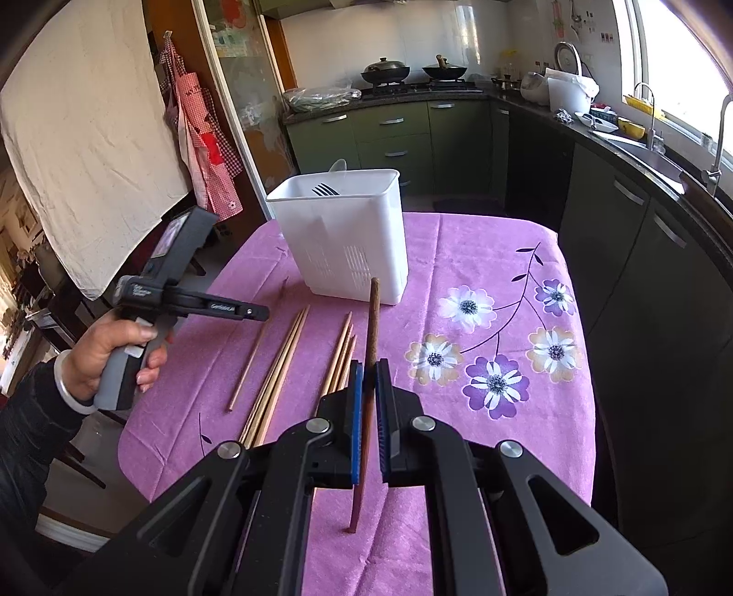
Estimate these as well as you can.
Q: How far is the table at (481, 257) to the apron at (202, 138)?
A: approximately 121.9 cm
Q: whats closer to the camera the apron at (202, 138) or the table at (481, 257)
A: the table
Q: So how far is the holder at (344, 234) from pixel (188, 226)?
A: approximately 15.7 cm
Q: How far does pixel (292, 126) lie from the point of view of this shot?
A: approximately 145.4 cm
Q: Tell me how far it is between pixel (233, 305) and pixel (292, 126).
A: approximately 165.7 cm
Q: What is the true 3D distance from pixel (213, 150) to pixel (598, 318)?
A: approximately 167.2 cm
Q: How far does the camera sit from pixel (404, 268)?
A: approximately 34.7 cm
